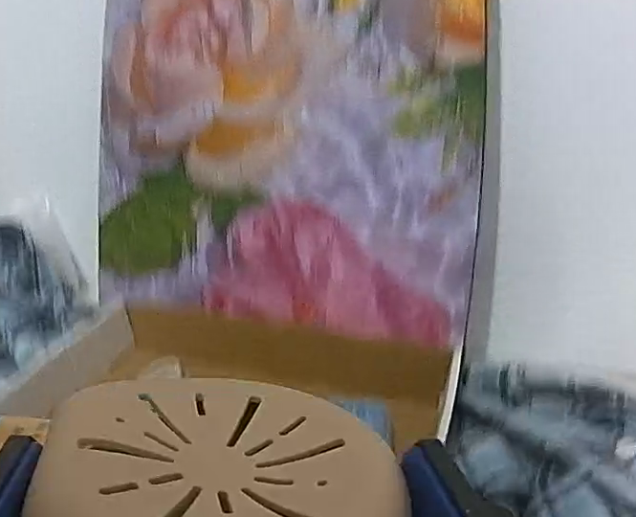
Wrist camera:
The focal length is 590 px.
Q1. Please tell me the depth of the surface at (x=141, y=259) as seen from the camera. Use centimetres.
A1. Approximately 44.1 centimetres.

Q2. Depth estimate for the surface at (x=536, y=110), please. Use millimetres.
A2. Depth: 362 millimetres.

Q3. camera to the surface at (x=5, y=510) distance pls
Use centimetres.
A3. The surface at (x=5, y=510) sits about 8.2 centimetres away.

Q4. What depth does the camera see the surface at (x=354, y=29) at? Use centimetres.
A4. That's 34.6 centimetres.

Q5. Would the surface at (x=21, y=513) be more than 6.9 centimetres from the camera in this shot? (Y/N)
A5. Y

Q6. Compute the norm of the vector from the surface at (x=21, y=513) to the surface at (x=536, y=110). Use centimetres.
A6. 36.7 centimetres

